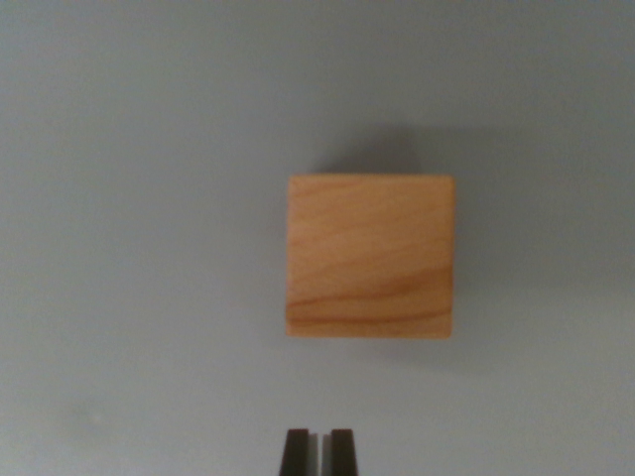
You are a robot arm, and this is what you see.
- the light wooden cube est. width: 4.4 centimetres.
